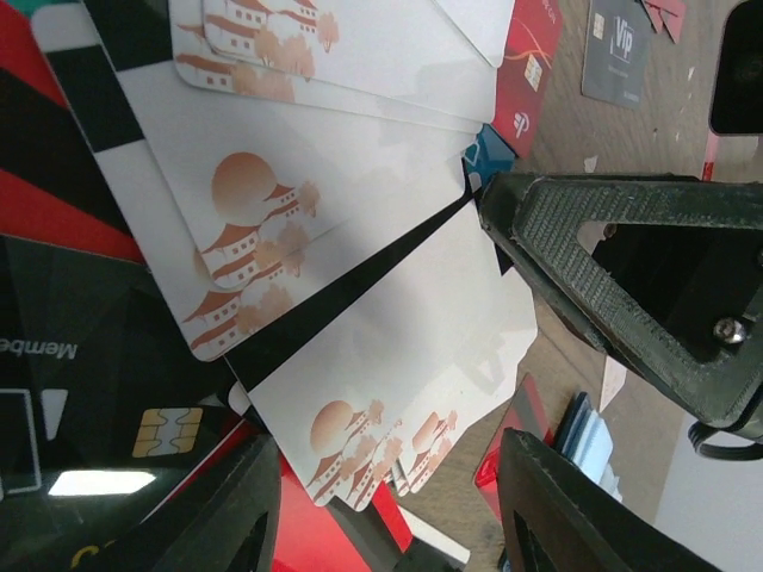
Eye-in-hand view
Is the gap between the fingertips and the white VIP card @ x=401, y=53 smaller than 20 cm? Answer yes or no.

yes

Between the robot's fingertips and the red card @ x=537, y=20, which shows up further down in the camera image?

the robot's fingertips

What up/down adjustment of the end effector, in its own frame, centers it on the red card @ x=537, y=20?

up by 0.088 m

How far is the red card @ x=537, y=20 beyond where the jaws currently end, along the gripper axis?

0.103 m

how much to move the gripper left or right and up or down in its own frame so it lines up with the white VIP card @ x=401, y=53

right by 0.003 m / up by 0.076 m

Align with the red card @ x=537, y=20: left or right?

right

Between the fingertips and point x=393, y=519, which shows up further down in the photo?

point x=393, y=519

